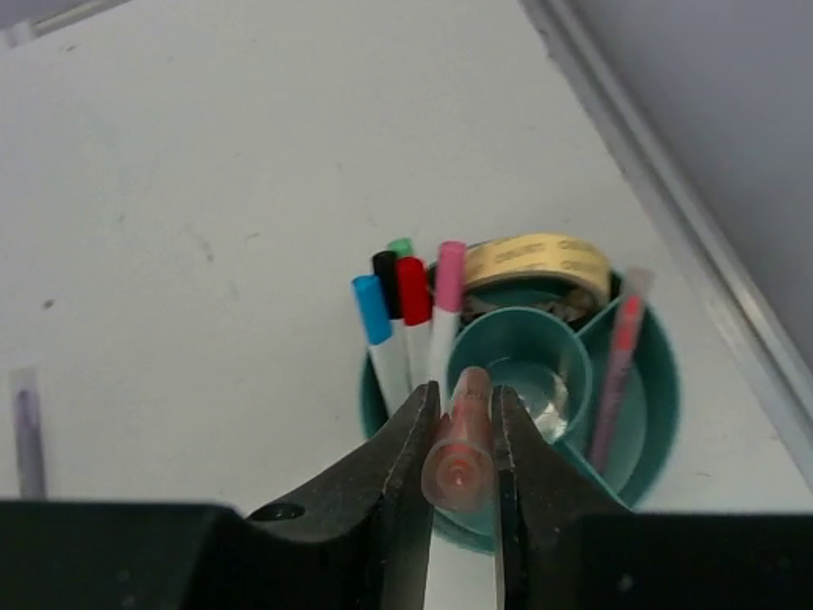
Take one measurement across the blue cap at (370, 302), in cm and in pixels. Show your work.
Physical size ~ 3.1 cm
Endpoints: (364, 276), (381, 341)
Size in pixels = sqrt((381 - 364)**2 + (341 - 276)**2) = 67 px
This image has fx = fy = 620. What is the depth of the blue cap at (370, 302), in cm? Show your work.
Depth = focal length * physical size / size in pixels = 620 * 3.1 / 67 = 28.7 cm
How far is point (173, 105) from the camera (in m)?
0.445
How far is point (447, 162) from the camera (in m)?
0.422
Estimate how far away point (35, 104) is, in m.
0.451
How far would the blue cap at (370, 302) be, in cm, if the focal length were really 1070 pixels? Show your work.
Depth = focal length * physical size / size in pixels = 1070 * 3.1 / 67 = 49.5 cm
